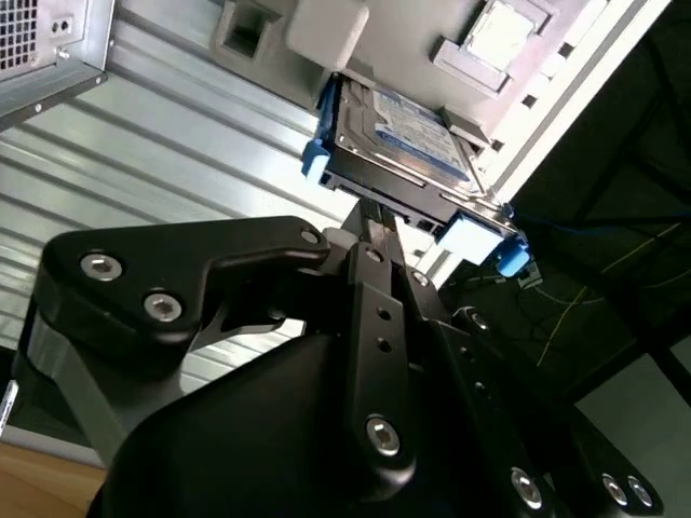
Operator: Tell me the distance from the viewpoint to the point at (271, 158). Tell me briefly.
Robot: 35.7 cm.
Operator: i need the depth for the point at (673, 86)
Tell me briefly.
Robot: It's roughly 107.8 cm from the lens.
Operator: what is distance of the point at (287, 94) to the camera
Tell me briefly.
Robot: Looks like 32.3 cm.
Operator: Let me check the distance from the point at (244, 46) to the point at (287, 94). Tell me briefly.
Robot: Straight line: 5.3 cm.
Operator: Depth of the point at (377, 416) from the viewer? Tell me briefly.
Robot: I'd estimate 6.8 cm.
